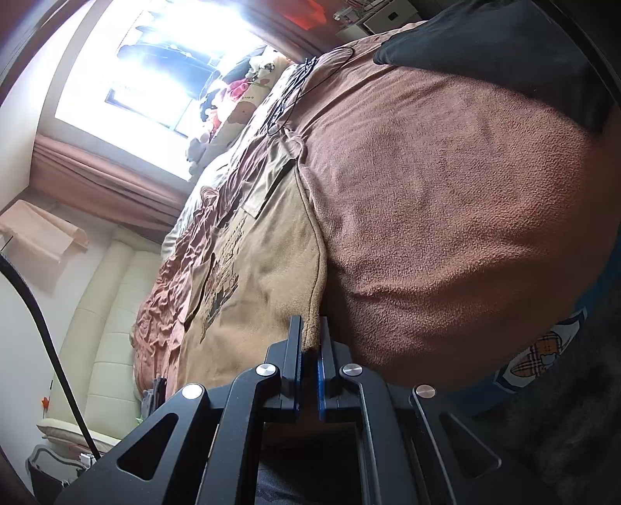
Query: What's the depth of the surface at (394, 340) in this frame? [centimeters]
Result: 13.5
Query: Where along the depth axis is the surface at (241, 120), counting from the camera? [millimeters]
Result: 1584
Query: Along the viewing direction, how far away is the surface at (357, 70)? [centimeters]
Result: 39.6
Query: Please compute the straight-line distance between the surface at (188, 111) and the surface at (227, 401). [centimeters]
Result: 297.3
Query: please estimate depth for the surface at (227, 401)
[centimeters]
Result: 6.9
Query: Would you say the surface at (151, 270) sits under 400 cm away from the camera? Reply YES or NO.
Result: YES
